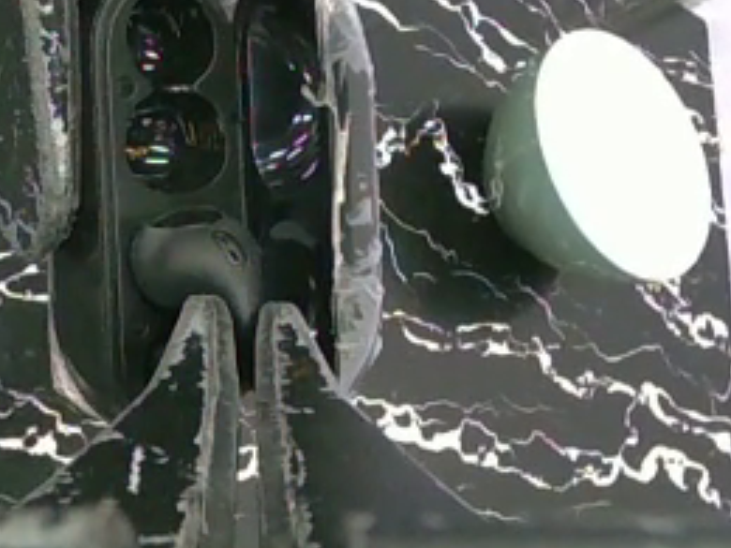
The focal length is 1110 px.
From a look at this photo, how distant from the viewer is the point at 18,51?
0.145 metres

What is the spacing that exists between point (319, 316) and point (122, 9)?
0.050 meters

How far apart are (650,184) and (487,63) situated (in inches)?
5.03

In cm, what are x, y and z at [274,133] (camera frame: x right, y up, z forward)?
(-1.3, 2.0, 15.3)

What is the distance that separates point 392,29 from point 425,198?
0.108m

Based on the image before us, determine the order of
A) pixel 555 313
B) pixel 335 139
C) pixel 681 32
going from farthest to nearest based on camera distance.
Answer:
1. pixel 681 32
2. pixel 555 313
3. pixel 335 139

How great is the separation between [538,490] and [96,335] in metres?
0.532

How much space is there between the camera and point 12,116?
0.149 meters

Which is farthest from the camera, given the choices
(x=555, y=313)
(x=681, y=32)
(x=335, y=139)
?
(x=681, y=32)

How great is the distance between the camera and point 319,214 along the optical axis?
0.151 meters

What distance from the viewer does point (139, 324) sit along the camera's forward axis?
147mm

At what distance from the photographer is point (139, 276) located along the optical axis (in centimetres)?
14.7

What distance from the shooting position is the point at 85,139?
149 mm

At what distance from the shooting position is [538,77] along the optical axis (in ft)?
2.063

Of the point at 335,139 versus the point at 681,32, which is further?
the point at 681,32

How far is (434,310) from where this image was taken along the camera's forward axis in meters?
0.632

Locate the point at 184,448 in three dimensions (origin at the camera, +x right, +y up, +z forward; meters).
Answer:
(-0.016, -0.016, 0.100)

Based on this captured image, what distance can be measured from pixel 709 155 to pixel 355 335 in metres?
0.763

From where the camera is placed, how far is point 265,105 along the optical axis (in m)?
0.153

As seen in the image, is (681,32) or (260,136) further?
(681,32)

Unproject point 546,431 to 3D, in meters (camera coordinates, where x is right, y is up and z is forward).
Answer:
(0.104, -0.091, 0.667)

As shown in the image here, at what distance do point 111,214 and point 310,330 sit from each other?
3.3 cm
